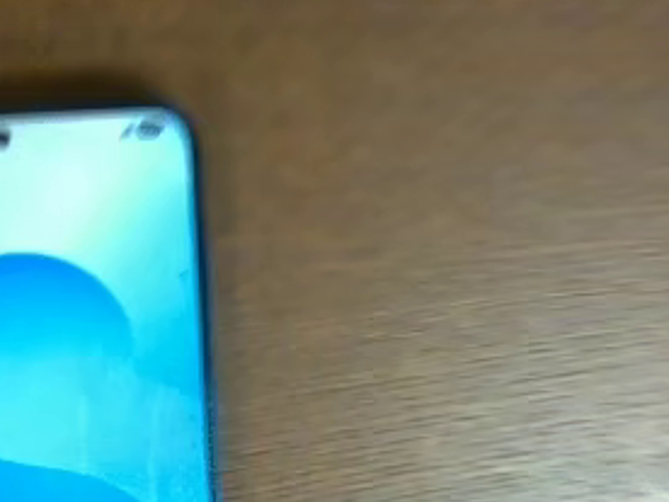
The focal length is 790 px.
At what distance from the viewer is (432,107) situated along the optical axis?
0.17 meters

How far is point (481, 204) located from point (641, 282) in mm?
45

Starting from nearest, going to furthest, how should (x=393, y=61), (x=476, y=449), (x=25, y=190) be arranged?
(x=25, y=190) → (x=393, y=61) → (x=476, y=449)

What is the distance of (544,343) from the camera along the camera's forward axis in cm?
19.2

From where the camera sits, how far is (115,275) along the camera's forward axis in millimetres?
153

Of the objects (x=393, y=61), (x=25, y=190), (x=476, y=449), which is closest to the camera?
(x=25, y=190)

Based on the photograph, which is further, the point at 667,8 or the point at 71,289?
the point at 667,8

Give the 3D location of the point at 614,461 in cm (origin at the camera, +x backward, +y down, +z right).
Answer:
(-20.3, 5.2, 6.8)

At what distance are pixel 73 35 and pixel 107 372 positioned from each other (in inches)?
2.69

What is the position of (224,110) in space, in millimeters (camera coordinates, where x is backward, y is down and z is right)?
(-163, -29, -23)

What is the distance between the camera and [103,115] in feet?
0.49

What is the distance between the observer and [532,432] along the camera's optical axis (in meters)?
0.20

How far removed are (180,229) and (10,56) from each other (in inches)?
1.89

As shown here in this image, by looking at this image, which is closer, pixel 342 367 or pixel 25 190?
pixel 25 190

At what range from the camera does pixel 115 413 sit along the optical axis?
158mm

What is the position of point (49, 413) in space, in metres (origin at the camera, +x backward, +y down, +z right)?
(-0.155, 0.034, -0.059)

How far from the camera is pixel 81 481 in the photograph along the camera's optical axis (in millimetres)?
159

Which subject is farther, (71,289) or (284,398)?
(284,398)

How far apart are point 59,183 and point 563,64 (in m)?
0.11

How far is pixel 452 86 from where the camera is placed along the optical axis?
0.17m

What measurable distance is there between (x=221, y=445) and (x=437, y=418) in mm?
51

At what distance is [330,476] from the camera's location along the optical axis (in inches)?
7.28

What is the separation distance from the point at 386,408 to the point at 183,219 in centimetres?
6.7
